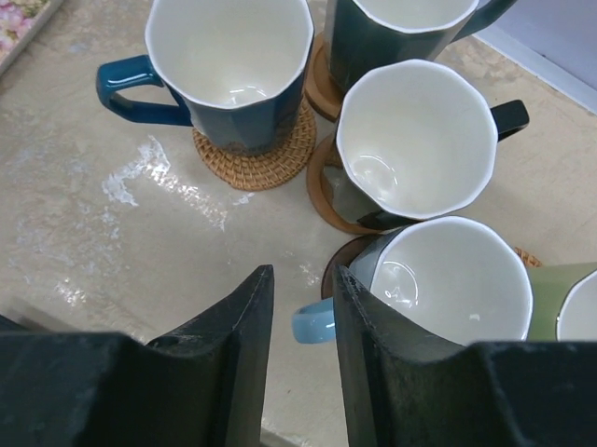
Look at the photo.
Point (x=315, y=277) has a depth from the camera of 29.0 centimeters.
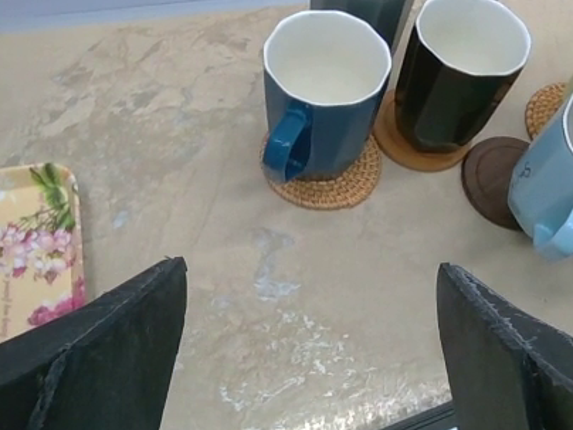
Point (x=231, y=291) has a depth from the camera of 40.0 centimeters.
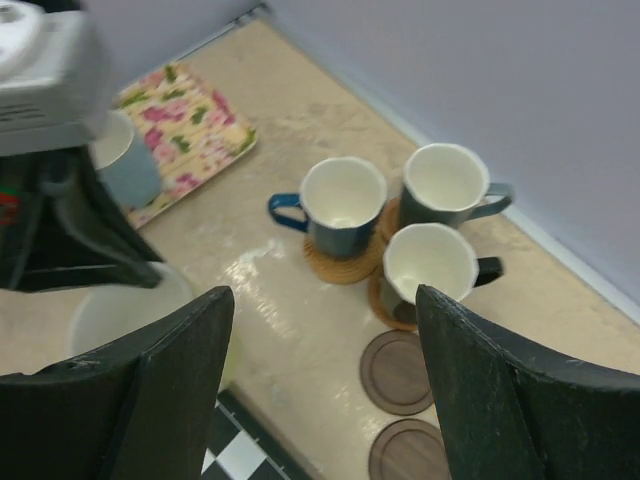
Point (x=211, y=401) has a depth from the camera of 11.9 centimeters.
